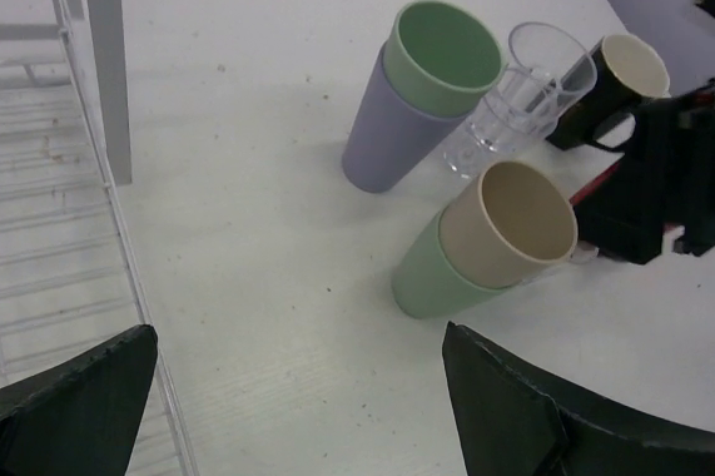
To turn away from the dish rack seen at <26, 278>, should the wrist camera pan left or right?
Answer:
Right
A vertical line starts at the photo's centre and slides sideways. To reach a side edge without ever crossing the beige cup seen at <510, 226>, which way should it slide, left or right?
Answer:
Left
